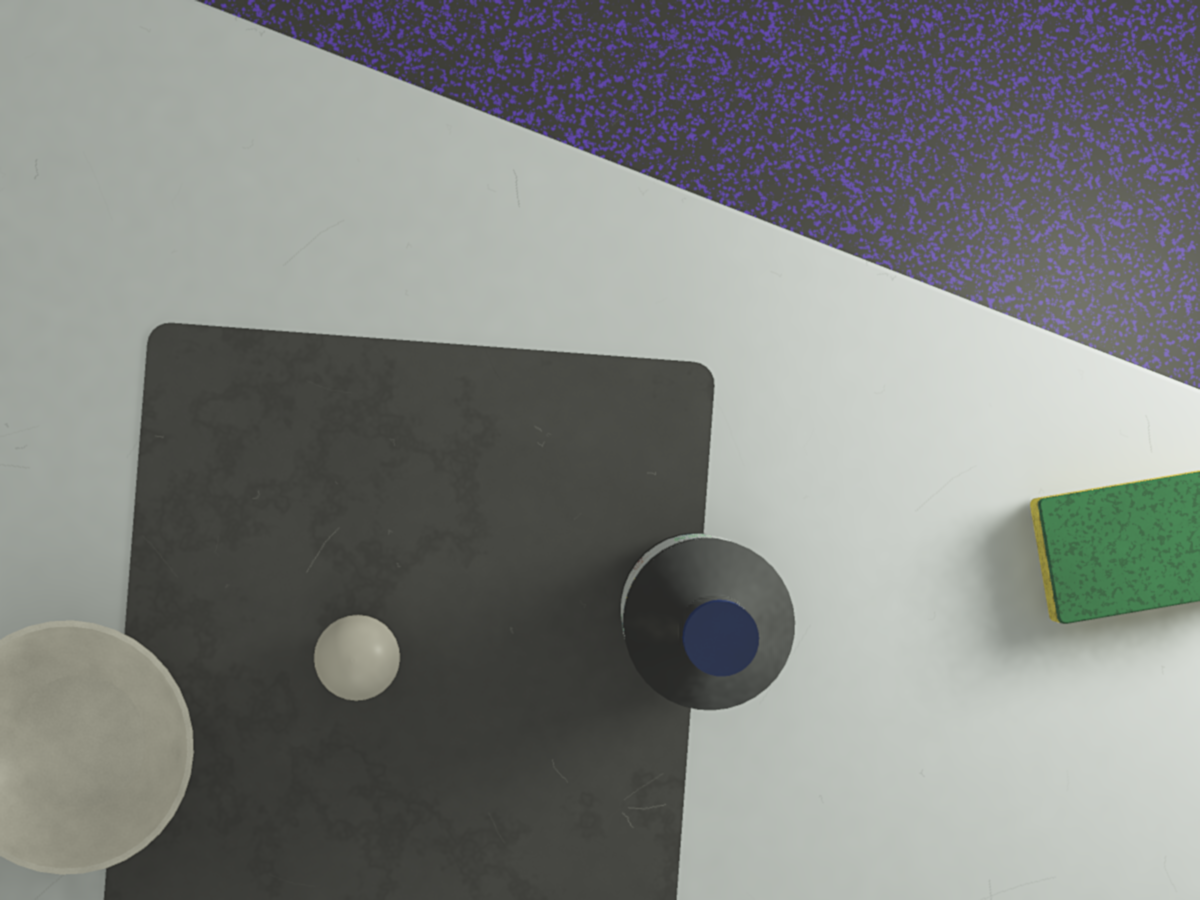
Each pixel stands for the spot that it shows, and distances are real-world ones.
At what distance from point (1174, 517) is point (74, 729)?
1.865ft

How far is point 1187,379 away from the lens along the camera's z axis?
210.2cm

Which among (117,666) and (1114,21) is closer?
(117,666)

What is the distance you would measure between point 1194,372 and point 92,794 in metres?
1.093

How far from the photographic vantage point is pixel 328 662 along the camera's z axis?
1300 mm

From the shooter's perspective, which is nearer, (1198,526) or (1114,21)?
(1198,526)

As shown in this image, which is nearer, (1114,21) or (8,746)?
(8,746)

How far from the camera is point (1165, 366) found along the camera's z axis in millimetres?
2102

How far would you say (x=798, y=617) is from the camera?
1.339 m

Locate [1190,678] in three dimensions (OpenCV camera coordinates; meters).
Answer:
(0.303, 0.117, 1.339)

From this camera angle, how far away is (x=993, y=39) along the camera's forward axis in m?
2.107

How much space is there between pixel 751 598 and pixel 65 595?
0.408 meters

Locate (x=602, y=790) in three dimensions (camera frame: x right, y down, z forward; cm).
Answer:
(0.1, 17.5, 133.7)

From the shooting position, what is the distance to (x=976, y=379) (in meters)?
1.341

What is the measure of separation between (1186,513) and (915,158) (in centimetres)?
84.0

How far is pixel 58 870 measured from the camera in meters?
1.299

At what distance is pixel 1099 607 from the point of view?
130.9cm

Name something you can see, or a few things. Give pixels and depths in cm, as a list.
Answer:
- bowl (86, 747): 133.3 cm
